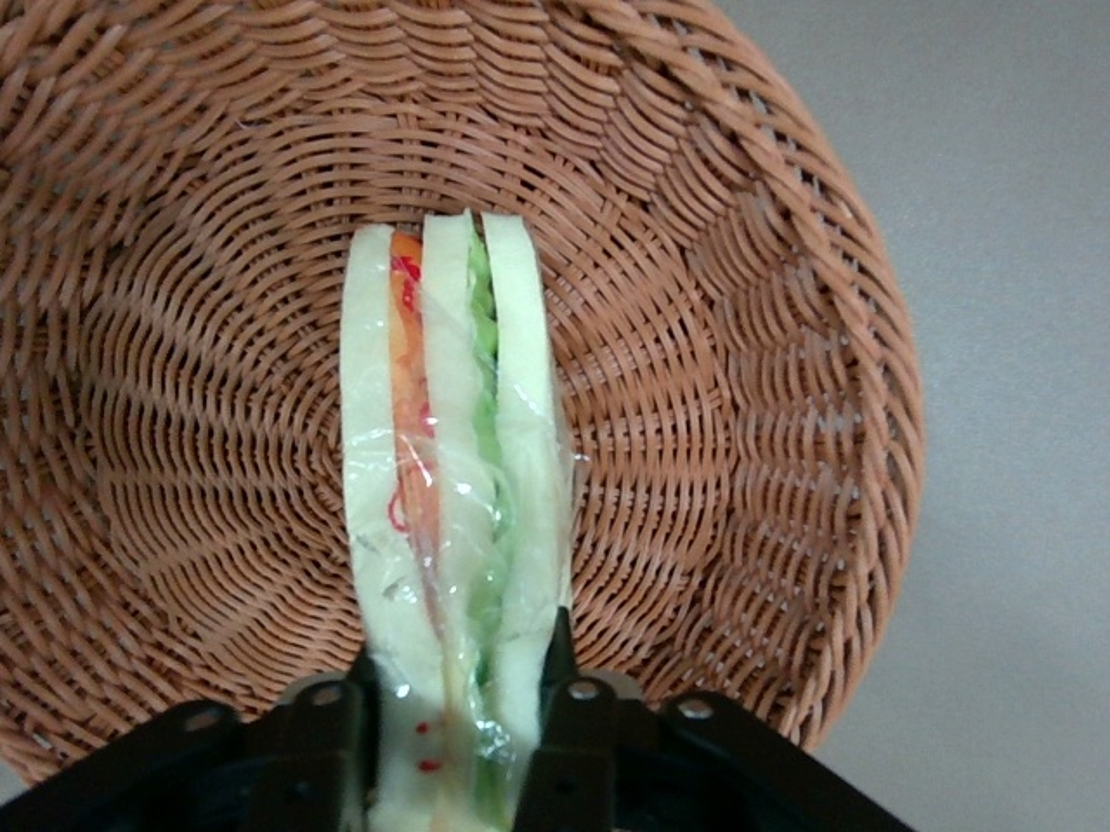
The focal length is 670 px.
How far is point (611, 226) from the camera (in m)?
0.200
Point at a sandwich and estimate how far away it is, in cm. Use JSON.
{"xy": [457, 503], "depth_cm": 13.9}
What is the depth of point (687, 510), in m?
0.219
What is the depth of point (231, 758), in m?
0.106
